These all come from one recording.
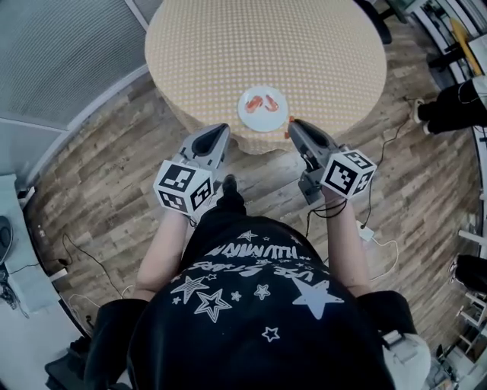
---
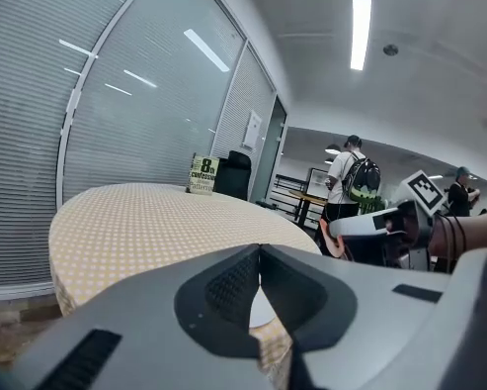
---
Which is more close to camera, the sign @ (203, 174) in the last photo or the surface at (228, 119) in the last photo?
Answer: the sign @ (203, 174) in the last photo
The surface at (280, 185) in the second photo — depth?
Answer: 3.51 metres
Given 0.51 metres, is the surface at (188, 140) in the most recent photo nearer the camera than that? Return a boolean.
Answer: false
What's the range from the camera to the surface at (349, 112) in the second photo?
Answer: 2.24 metres
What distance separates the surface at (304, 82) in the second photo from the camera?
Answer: 2.56 metres
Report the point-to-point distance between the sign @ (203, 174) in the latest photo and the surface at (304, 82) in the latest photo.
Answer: 3.27 metres
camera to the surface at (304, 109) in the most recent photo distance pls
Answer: 2.65 metres
